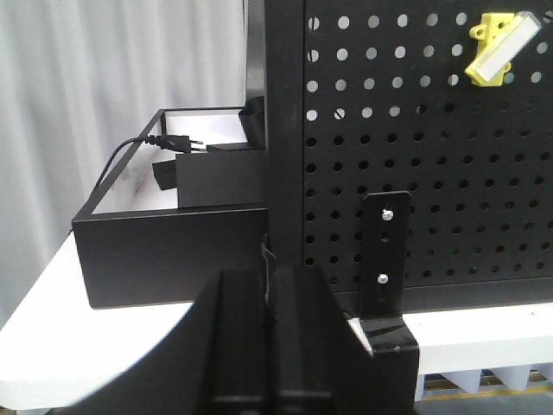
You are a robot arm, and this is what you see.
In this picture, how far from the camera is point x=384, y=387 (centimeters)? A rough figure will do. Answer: approx. 7 cm
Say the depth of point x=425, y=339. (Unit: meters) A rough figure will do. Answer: approx. 0.28 m
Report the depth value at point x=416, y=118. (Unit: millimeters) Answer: approx. 251 mm
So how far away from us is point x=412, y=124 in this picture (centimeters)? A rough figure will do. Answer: approx. 25 cm
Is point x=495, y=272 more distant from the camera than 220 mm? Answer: yep
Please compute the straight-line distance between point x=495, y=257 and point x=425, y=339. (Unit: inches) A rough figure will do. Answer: approx. 3 in
